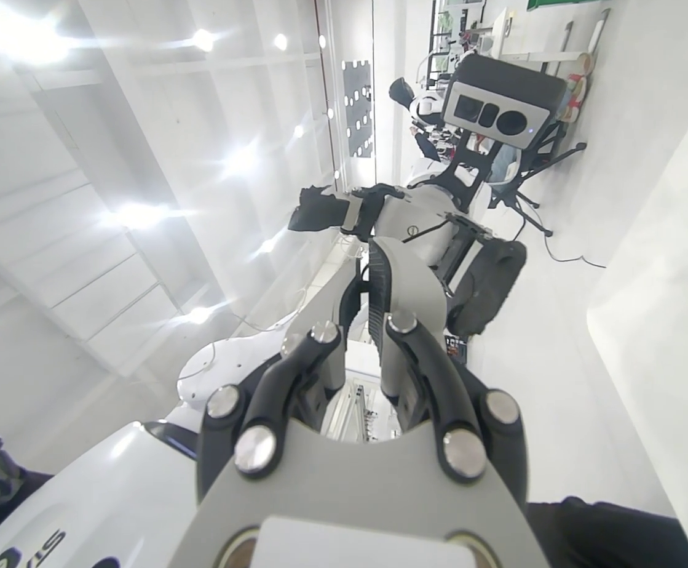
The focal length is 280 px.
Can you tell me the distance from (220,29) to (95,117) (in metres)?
2.029

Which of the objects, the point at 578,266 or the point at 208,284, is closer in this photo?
the point at 578,266

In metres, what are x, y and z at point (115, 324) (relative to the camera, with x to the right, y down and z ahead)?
(-2.557, 0.414, 3.353)

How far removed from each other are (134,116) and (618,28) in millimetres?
4211

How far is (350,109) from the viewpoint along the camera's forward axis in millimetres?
6097

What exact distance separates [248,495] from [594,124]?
2.441 metres

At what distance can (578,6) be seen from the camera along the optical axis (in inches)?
69.97

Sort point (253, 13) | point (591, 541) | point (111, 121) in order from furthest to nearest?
point (253, 13) → point (111, 121) → point (591, 541)

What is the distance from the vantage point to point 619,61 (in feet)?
4.380

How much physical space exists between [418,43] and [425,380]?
23.410ft

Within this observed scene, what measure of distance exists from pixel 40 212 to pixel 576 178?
4.420m

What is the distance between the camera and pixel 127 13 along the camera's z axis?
2691mm

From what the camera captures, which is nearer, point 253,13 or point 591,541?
point 591,541

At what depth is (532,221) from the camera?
7.374 feet

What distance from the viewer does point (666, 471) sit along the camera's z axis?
247 millimetres

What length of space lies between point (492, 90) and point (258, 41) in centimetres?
540.8

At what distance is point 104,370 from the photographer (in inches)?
133.69

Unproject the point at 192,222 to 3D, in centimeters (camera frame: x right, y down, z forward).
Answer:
(-201.4, -85.6, 375.6)

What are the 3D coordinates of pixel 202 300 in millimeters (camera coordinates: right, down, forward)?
(-2052, 205, 4218)

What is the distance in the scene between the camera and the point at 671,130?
0.992 meters

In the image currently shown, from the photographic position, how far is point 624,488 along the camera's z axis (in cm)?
111.3

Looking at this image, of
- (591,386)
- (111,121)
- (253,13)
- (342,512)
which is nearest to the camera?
(342,512)

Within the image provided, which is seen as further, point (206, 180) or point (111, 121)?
point (206, 180)
